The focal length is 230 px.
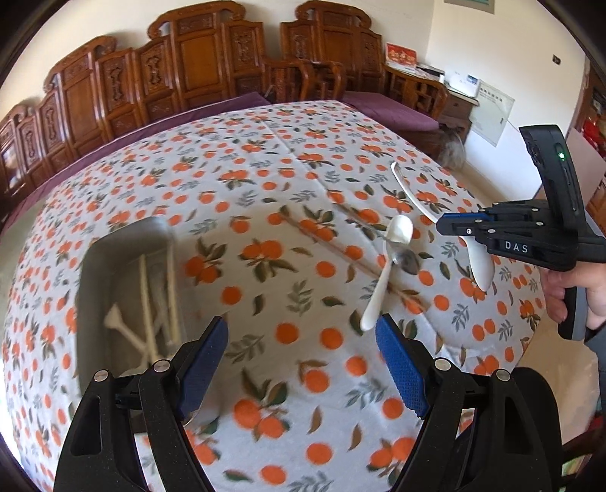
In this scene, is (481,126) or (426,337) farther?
(481,126)

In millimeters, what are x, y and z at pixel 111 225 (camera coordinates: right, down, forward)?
(-306, -52, 278)

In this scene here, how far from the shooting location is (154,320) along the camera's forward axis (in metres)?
0.20

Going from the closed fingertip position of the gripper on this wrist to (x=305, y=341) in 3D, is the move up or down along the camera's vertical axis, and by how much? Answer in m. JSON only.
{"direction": "down", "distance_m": 0.041}

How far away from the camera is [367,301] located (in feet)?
0.74

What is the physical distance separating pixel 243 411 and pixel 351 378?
0.10m

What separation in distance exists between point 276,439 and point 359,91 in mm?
1565

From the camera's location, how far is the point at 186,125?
0.50 m

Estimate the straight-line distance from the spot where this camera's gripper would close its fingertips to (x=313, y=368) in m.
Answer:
0.08

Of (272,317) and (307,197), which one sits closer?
(272,317)

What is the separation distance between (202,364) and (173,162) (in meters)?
0.43

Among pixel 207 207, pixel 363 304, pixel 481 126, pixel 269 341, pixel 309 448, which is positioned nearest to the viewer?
pixel 309 448

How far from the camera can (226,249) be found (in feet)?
0.85

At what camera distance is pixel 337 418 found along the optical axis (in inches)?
6.26

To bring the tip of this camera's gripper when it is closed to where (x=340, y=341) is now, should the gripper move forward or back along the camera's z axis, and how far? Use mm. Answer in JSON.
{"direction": "forward", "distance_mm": 71}

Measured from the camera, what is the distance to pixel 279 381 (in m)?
0.18

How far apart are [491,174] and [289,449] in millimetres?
1923

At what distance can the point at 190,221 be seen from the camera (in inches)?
11.14

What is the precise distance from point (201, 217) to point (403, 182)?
0.32 m

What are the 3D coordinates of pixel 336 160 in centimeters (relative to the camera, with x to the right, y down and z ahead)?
(5.9, -17.1, 38.4)

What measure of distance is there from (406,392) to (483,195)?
182.7cm

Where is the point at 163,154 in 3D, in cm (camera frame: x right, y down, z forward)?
(-30.3, -22.6, 40.6)

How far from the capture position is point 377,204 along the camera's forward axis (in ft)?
1.04

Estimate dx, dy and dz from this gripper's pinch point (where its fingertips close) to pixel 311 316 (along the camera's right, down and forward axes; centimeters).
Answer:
(0.8, 2.0, 8.5)

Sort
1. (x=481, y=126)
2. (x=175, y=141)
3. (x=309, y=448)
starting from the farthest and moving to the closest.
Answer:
1. (x=481, y=126)
2. (x=175, y=141)
3. (x=309, y=448)

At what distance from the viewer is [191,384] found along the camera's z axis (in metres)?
0.07

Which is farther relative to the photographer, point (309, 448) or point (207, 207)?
point (207, 207)
